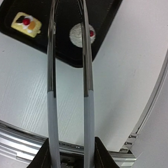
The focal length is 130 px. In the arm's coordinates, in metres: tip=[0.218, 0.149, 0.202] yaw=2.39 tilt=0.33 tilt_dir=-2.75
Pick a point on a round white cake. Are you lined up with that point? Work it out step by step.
Round white cake: pixel (76, 35)
Spot straight below the gripper: (60, 86)
Gap right in the picture: about 0.034 m
Gap up in the picture: about 0.111 m
Picture right, in the arm's axes = (cos(yaw), sin(yaw)) = (cos(2.39), sin(2.39)) = (-0.731, 0.683)
Picture up, in the arm's axes = (-sin(yaw), cos(yaw)) = (-0.683, -0.731)
Move = gap right * picture right + gap up * picture up = 0.034 * (-0.731, 0.683) + 0.111 * (-0.683, -0.731) = (-0.101, -0.058) m
Goal = tip + move = (0.218, 0.149) + (-0.101, -0.058) = (0.117, 0.091) m
Length of the move = sqrt((-0.101)^2 + (-0.058)^2) = 0.116 m
Lined up (within 0.02 m)? 0.116 >= 0.02, so no
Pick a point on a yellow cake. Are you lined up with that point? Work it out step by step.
Yellow cake: pixel (26, 24)
Spot straight below the gripper: (60, 86)
Gap right in the picture: about -0.061 m
Gap up in the picture: about 0.129 m
Picture right, in the arm's axes = (cos(yaw), sin(yaw)) = (cos(2.39), sin(2.39)) = (-0.731, 0.683)
Picture up, in the arm's axes = (-sin(yaw), cos(yaw)) = (-0.683, -0.731)
Move = gap right * picture right + gap up * picture up = -0.061 * (-0.731, 0.683) + 0.129 * (-0.683, -0.731) = (-0.044, -0.136) m
Goal = tip + move = (0.218, 0.149) + (-0.044, -0.136) = (0.174, 0.013) m
Length of the move = sqrt((-0.044)^2 + (-0.136)^2) = 0.143 m
Lined up (within 0.02 m)? 0.143 >= 0.02, so no
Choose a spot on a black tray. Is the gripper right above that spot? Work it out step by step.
Black tray: pixel (106, 2)
Spot straight below the gripper: (60, 86)
Gap right in the picture: about 0.116 m
Gap up in the picture: about 0.204 m
Picture right, in the arm's axes = (cos(yaw), sin(yaw)) = (cos(2.39), sin(2.39)) = (-0.731, 0.683)
Picture up, in the arm's axes = (-sin(yaw), cos(yaw)) = (-0.683, -0.731)
Move = gap right * picture right + gap up * picture up = 0.116 * (-0.731, 0.683) + 0.204 * (-0.683, -0.731) = (-0.224, -0.070) m
Goal = tip + move = (0.218, 0.149) + (-0.224, -0.070) = (-0.006, 0.079) m
Length of the move = sqrt((-0.224)^2 + (-0.070)^2) = 0.235 m
Lined up (within 0.02 m)? 0.235 >= 0.02, so no
